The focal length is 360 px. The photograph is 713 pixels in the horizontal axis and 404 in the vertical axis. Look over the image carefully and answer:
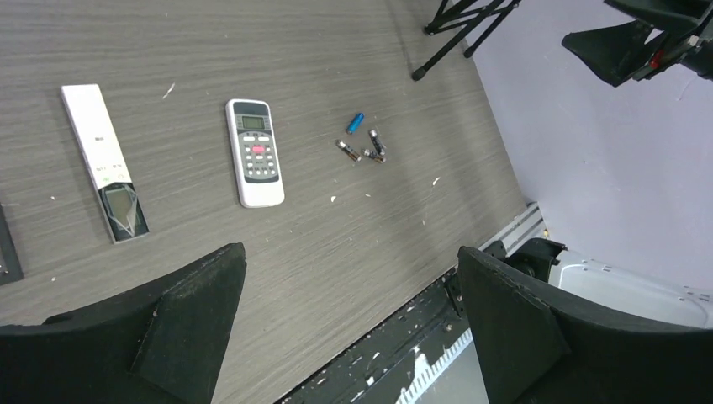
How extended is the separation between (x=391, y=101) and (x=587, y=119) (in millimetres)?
427

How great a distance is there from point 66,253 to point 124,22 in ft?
0.830

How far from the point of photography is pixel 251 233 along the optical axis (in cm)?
43.6

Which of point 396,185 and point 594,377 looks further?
point 396,185

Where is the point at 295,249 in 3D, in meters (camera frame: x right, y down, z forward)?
(-0.078, 0.060, 0.467)

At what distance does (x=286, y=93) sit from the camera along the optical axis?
504mm

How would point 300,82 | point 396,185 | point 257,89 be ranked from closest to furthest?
1. point 257,89
2. point 300,82
3. point 396,185

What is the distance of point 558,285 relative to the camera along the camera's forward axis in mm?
534

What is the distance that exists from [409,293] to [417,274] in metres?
0.036

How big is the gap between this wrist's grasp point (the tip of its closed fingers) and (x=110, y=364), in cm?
9.3

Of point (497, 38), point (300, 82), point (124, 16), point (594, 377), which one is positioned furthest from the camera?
point (497, 38)

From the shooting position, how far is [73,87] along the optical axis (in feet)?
1.094

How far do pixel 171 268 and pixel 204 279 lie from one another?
30.9 cm

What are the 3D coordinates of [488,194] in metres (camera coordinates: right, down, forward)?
(0.280, -0.019, 0.768)

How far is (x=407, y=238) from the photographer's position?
0.594 meters

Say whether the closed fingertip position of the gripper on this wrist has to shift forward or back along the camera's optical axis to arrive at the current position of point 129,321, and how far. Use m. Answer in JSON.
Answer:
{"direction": "back", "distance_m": 0.077}

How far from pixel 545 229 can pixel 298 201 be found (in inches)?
26.29

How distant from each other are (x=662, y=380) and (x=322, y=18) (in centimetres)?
61.8

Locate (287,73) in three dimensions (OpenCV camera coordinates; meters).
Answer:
(-0.097, -0.183, 0.512)

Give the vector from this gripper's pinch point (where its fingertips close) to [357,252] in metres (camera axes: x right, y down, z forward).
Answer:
(0.005, 0.054, 0.379)

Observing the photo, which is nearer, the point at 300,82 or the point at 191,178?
the point at 191,178

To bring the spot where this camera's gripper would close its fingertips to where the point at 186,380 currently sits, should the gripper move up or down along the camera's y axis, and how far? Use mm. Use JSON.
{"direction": "down", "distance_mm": 29}

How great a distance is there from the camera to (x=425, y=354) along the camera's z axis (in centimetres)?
56.5

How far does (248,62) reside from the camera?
477 millimetres

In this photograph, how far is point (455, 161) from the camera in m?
0.715

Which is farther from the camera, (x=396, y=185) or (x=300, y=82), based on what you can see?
(x=396, y=185)

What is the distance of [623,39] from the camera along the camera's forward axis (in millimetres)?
397
